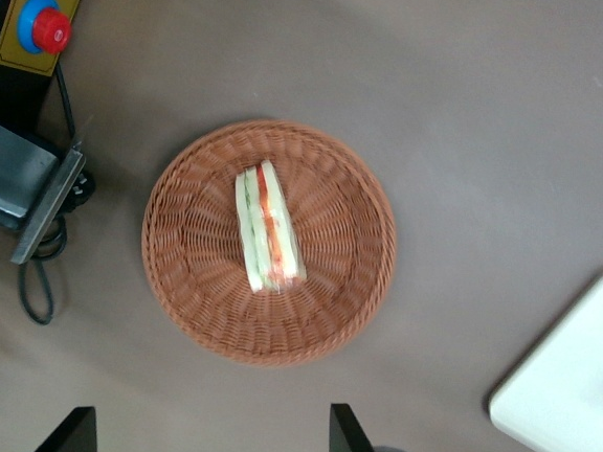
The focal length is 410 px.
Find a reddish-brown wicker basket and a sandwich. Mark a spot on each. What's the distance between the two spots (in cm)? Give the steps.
Reddish-brown wicker basket: pixel (195, 307), depth ≈ 51.7 cm
Sandwich: pixel (268, 227), depth ≈ 41.9 cm
Offset across the image ≈ 13.4 cm
Depth offset = 51.7 - 41.9 = 9.8 cm
Distance = sqrt(offset across the image^2 + depth offset^2) = sqrt(13.4^2 + 9.8^2) = 16.6 cm
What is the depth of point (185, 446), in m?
0.611
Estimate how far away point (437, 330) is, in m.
0.537
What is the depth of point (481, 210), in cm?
49.4
